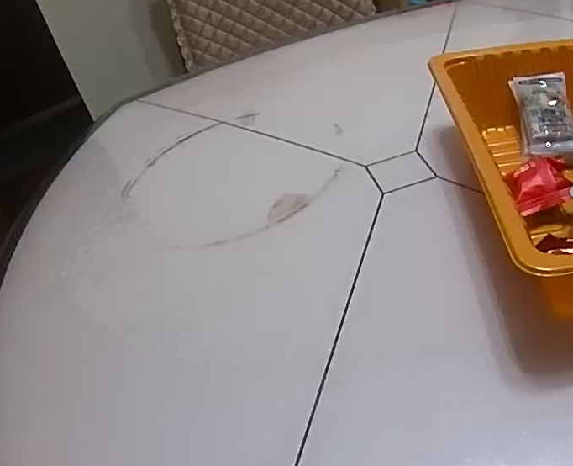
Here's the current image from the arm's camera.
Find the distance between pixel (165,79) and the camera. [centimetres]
Looks like 163.8 centimetres.
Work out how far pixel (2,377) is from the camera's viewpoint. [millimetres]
443 millimetres or so.
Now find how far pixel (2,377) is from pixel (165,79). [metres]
roughly 1.307 metres
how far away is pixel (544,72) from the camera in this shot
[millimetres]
Pixel (544,72) sits about 485 millimetres away.
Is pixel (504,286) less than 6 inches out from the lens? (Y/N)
N
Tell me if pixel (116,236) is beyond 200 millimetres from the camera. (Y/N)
Y
